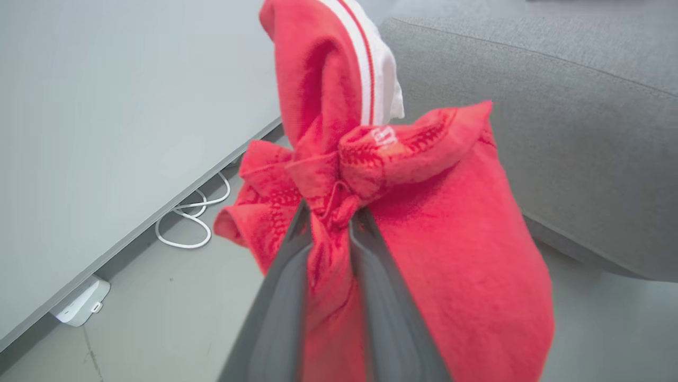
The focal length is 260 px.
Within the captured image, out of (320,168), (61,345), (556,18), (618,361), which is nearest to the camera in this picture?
(320,168)

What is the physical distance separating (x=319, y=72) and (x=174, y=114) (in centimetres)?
49.9

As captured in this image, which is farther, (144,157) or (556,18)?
(144,157)

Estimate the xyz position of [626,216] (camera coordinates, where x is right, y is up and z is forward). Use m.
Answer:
(0.342, -0.040, 0.289)

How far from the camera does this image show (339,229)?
87 mm

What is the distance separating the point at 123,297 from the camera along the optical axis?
0.51 metres

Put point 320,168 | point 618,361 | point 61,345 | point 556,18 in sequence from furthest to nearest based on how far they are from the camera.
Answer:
1. point 61,345
2. point 618,361
3. point 556,18
4. point 320,168

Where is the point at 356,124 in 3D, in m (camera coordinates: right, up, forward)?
(0.006, 0.021, 0.092)

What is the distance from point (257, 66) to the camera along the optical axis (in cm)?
56.3

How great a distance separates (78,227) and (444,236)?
1.980 ft

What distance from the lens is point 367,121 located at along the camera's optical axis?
0.09 metres

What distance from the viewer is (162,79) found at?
434 mm

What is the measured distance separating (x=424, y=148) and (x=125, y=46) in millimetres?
493

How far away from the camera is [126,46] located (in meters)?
0.37

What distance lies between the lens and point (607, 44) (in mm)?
258

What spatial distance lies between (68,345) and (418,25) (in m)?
0.85

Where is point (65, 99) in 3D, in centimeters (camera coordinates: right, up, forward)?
(-38.9, 11.8, 34.6)

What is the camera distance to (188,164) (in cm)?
54.4

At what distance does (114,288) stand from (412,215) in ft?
2.28

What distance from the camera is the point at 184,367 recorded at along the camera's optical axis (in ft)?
1.41

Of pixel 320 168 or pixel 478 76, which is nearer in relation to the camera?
pixel 320 168

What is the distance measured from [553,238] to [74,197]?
0.78 meters

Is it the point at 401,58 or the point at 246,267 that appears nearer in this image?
the point at 401,58
